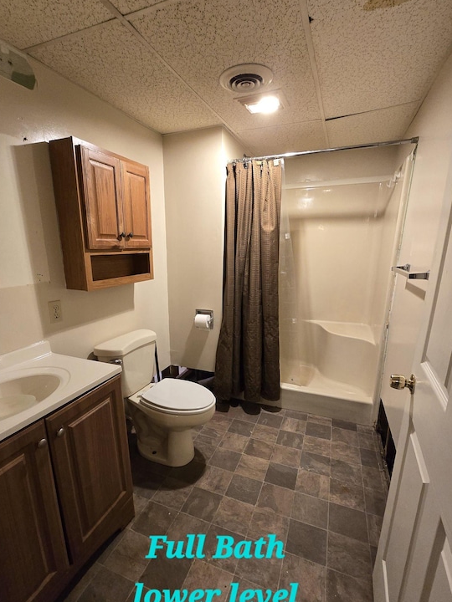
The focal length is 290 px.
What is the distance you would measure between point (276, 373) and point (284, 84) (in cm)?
190

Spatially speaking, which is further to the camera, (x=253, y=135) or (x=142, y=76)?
(x=253, y=135)

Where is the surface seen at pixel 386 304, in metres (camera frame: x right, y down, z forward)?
(1.16, 0.04, 2.16)

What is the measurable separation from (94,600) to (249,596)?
2.07 feet

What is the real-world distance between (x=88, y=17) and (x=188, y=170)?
1.18 m

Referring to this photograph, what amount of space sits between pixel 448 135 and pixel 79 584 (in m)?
2.48

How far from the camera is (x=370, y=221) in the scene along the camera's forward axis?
280 centimetres

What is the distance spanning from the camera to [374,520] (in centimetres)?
145

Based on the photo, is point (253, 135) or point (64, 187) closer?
point (64, 187)

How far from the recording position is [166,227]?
2.42m

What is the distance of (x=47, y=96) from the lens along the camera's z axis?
1448mm

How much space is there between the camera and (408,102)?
1.83 m

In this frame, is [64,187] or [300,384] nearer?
[64,187]

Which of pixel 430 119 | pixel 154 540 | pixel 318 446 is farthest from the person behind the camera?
pixel 318 446

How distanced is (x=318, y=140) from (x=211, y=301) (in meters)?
1.54

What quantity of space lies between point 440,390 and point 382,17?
4.41 feet

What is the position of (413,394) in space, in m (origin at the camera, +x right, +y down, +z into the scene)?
(0.60, 0.31, 0.94)

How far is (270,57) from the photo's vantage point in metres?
1.39

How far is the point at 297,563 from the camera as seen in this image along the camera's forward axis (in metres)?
1.24

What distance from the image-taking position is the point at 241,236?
230cm

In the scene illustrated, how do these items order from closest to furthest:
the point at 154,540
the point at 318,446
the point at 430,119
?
1. the point at 154,540
2. the point at 430,119
3. the point at 318,446

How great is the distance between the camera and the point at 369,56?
138cm

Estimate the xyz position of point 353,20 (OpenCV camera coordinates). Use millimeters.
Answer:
(473, -1042, 1178)
